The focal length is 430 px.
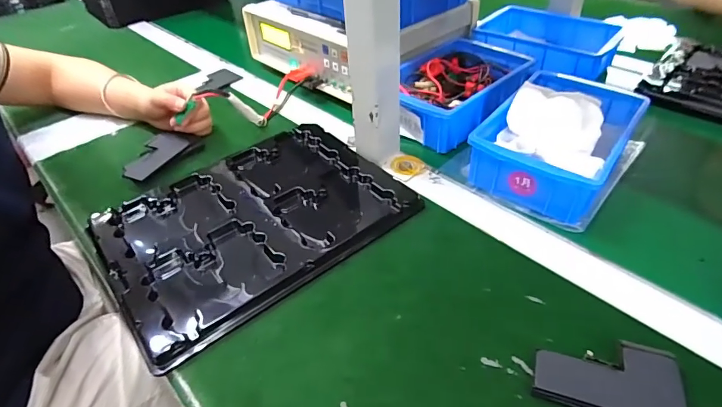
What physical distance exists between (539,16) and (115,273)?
2.390ft

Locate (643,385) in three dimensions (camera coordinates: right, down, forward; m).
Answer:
(0.197, 0.127, 0.298)

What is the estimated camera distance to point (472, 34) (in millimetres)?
687

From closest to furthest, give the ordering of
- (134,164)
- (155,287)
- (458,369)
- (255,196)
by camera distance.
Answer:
(458,369) → (155,287) → (255,196) → (134,164)

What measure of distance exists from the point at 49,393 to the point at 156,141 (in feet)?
1.086

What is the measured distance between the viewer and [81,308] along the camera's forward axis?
0.632 metres

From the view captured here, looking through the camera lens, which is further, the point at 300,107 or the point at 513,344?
the point at 300,107

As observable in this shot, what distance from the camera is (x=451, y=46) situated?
64.5 cm

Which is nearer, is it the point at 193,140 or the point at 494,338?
the point at 494,338

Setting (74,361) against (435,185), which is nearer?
(435,185)

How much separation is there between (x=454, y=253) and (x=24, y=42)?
0.920 meters

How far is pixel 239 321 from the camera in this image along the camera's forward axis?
1.183ft

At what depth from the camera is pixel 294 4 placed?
26.65 inches

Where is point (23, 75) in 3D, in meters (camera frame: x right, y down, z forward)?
(-0.473, -0.179, 0.601)

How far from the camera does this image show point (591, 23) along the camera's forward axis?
0.687 m

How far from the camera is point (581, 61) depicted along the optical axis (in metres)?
0.602

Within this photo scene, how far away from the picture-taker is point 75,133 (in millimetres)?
637

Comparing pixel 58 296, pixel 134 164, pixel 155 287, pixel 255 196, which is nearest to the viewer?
pixel 155 287

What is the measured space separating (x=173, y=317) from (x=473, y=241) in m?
0.281

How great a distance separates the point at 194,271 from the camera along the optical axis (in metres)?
0.403

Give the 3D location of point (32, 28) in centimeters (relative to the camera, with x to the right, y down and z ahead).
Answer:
(-67.3, -35.8, 87.8)

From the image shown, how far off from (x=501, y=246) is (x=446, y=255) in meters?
0.058

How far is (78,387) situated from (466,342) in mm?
498
